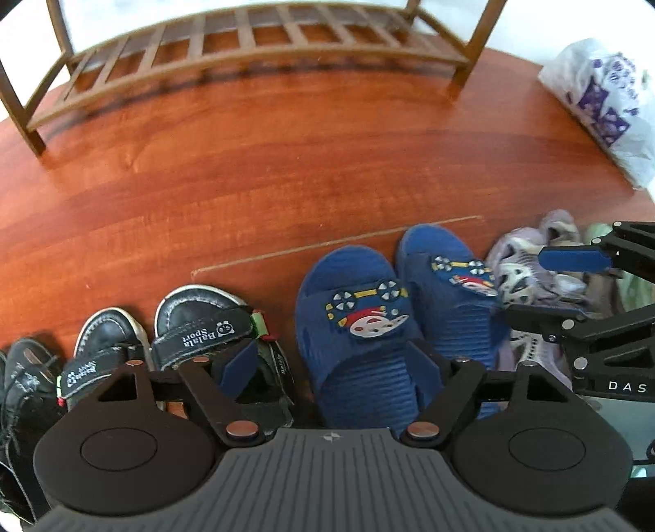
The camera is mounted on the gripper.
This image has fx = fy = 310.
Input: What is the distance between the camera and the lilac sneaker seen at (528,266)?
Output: around 9.3 in
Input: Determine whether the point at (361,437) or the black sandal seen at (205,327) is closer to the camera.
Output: the point at (361,437)
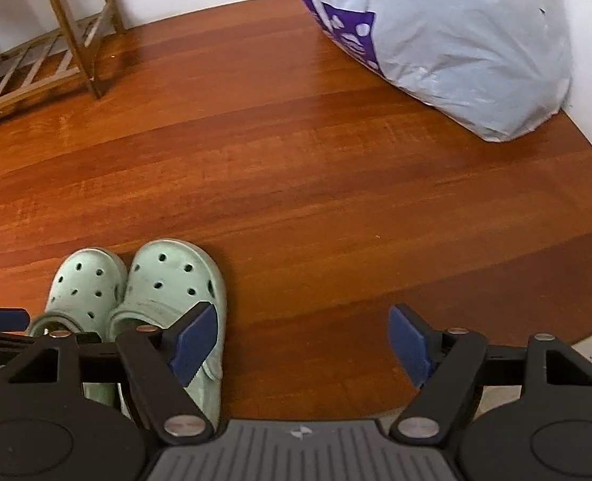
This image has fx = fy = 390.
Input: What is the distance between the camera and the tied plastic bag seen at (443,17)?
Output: around 12.3 in
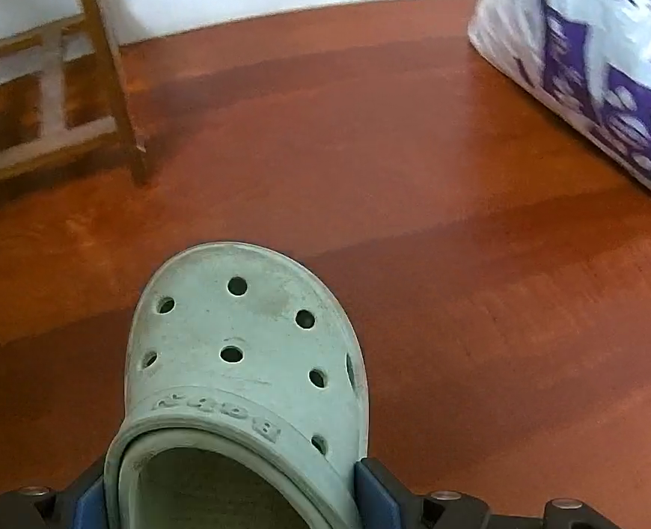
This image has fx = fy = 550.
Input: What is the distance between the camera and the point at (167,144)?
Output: around 17.4 in
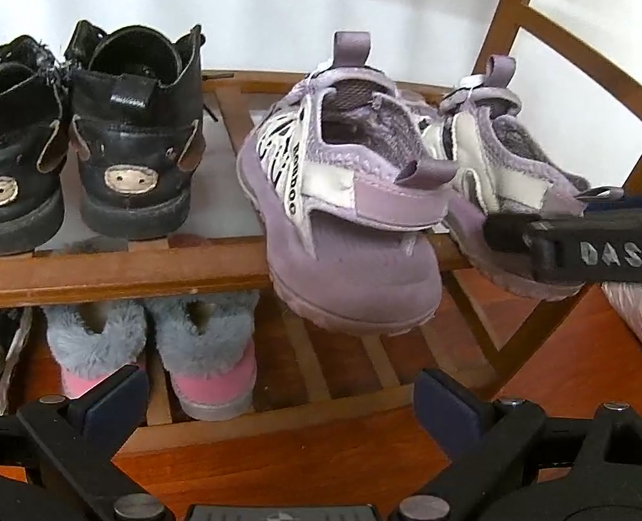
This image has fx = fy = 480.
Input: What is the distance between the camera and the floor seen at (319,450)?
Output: around 16.6 in
